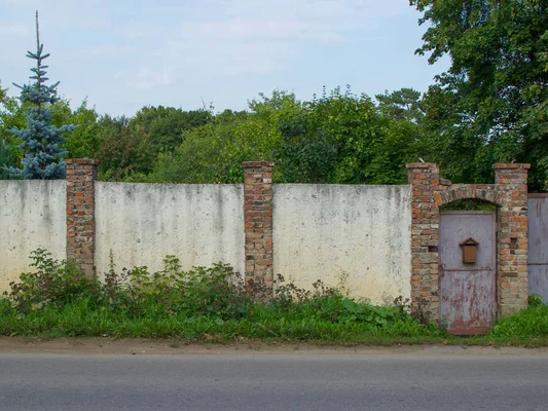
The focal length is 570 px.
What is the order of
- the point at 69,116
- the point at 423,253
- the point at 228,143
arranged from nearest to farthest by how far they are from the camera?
the point at 423,253 → the point at 228,143 → the point at 69,116

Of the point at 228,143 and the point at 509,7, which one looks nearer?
the point at 509,7

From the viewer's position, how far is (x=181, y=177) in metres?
20.7

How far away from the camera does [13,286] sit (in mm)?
9060

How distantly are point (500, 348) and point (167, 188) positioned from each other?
575 centimetres

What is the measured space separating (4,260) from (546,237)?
30.7 ft

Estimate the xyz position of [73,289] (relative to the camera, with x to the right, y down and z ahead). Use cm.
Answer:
(-322, 134, 908)

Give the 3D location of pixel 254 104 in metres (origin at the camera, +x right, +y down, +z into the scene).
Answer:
(-1.33, -6.90, 38.68)

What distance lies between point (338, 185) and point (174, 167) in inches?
511

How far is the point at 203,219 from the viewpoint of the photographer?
376 inches

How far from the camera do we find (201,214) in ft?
31.4

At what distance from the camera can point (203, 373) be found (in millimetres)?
6751

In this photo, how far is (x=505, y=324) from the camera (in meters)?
9.09

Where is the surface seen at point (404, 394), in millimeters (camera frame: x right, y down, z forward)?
(1394, 2014, 6074)

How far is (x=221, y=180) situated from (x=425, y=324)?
769cm

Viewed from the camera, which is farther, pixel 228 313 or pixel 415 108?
pixel 415 108

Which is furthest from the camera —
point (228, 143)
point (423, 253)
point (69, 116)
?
point (69, 116)

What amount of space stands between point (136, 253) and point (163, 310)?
1.22 meters

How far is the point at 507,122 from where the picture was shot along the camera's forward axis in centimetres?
1613

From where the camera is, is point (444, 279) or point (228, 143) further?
point (228, 143)

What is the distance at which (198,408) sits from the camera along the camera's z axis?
5.52 meters

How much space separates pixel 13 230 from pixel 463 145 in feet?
40.8

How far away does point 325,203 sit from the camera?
31.6 feet
